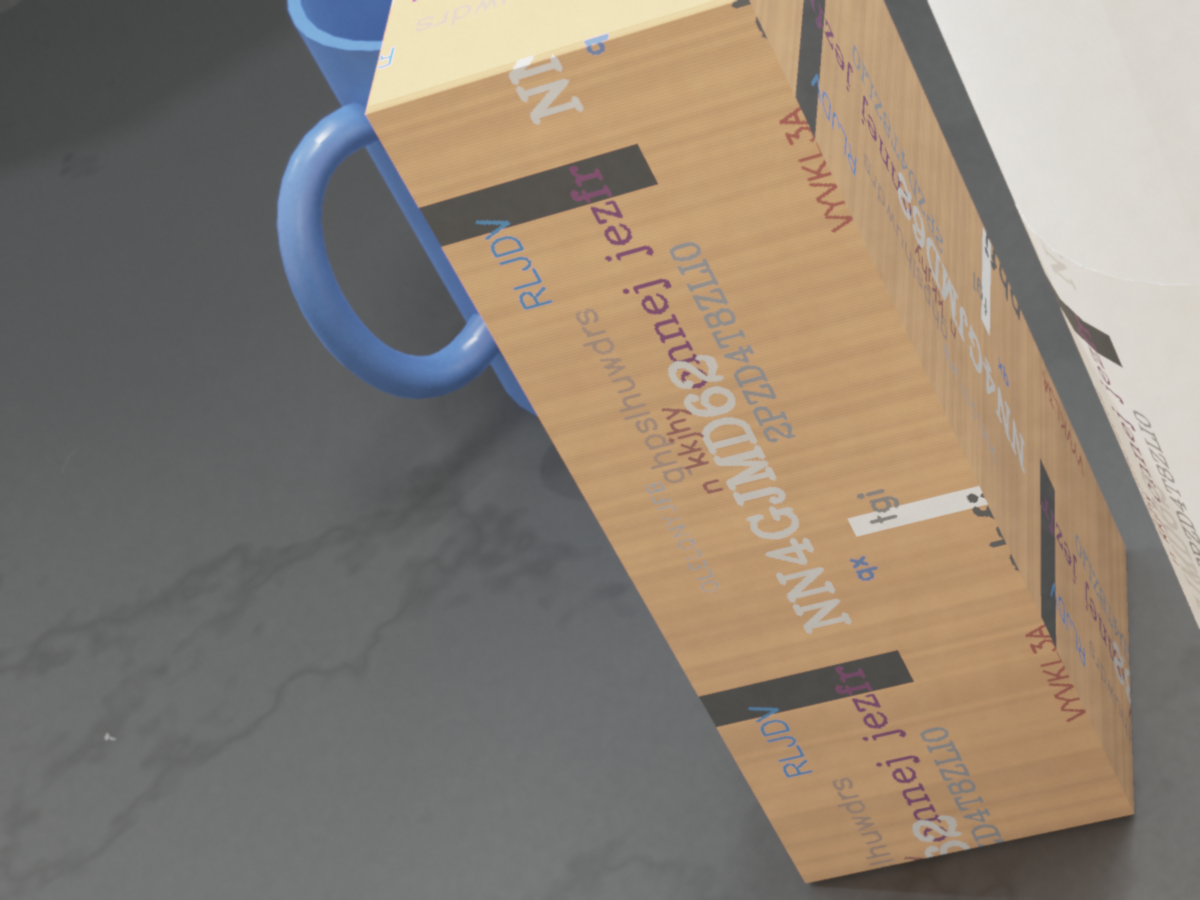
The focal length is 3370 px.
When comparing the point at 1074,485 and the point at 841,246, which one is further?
the point at 1074,485

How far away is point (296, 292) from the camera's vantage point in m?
0.755

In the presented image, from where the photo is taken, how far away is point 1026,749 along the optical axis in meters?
0.627

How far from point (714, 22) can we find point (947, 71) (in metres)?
0.328

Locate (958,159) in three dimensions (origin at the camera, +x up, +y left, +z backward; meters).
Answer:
(0.070, -0.087, -0.815)

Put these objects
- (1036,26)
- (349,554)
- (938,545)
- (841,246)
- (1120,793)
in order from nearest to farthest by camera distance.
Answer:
(1036,26), (841,246), (938,545), (1120,793), (349,554)

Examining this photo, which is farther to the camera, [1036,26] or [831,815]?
[831,815]

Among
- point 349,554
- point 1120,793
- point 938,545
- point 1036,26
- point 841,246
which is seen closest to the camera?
point 1036,26

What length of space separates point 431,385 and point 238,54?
255mm

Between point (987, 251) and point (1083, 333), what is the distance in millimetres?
111

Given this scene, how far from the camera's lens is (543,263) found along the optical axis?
0.561 m

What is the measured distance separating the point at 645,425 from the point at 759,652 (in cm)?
5.8

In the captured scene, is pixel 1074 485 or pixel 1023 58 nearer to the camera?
pixel 1023 58

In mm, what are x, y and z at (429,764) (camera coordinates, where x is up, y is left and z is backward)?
(-68, 37, -732)

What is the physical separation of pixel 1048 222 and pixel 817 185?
0.049 metres

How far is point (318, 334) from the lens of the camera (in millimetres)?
762

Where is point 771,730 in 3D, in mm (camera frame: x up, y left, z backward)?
(-52, -32, -630)

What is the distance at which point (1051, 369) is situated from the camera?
74.3cm

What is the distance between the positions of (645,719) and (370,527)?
0.117 m

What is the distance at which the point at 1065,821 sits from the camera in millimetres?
640

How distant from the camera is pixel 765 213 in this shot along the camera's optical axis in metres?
0.549

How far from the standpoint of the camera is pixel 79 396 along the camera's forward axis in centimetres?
90.0

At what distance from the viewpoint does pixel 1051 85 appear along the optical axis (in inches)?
18.87
